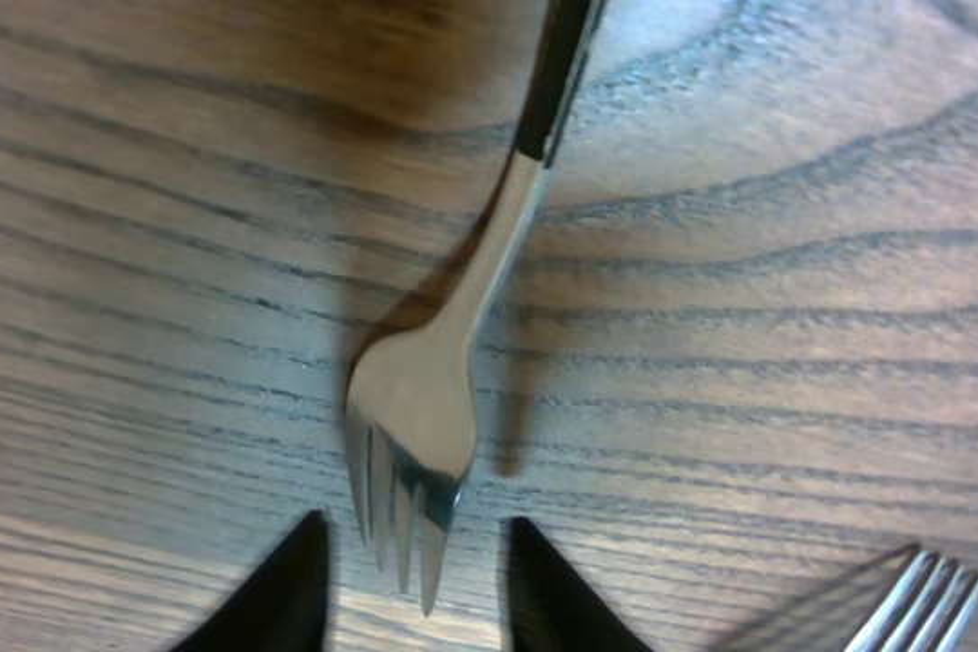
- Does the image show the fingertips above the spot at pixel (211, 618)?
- Yes.
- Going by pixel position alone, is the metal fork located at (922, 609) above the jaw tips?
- No.
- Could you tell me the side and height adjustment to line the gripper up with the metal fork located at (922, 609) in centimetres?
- Lining the jaws up with the metal fork located at (922, 609) requires a translation of 10.2 centimeters right and 3.1 centimeters down.
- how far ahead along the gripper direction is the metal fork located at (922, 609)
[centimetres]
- The metal fork located at (922, 609) lies ahead of the gripper tips, along the gripper axis, by 1.0 centimeters.
